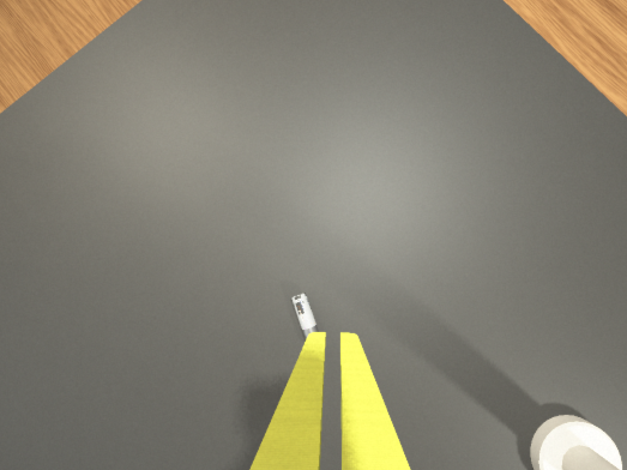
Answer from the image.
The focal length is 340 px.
Quick one: depth of the battery at (305,314) in mm? Answer in a sentence. Answer: As far as I can tell, the battery at (305,314) is 410 mm from the camera.
Quick one: depth of the point at (610,130) in mm? Answer in a sentence. Answer: As far as I can tell, the point at (610,130) is 422 mm from the camera.
Quick one: depth of the point at (38,85) in mm? Answer in a sentence. Answer: As far as I can tell, the point at (38,85) is 476 mm from the camera.
Quick one: depth of the point at (174,66) in mm? Answer in a sentence. Answer: As far as I can tell, the point at (174,66) is 466 mm from the camera.
